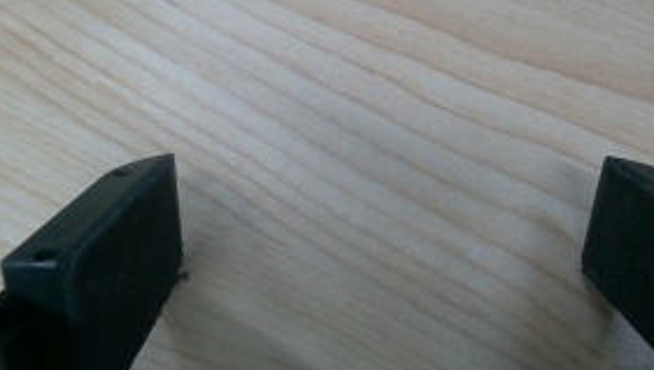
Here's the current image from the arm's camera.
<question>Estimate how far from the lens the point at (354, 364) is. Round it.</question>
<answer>About 10 centimetres.</answer>
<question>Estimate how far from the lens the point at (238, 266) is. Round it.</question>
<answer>About 10 centimetres.</answer>
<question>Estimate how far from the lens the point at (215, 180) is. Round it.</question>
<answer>About 11 centimetres.</answer>
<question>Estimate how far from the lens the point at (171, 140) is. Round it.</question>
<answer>About 12 centimetres.</answer>
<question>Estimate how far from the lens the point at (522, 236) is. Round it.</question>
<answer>About 10 centimetres.</answer>
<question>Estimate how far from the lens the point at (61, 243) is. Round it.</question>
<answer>About 6 centimetres.</answer>
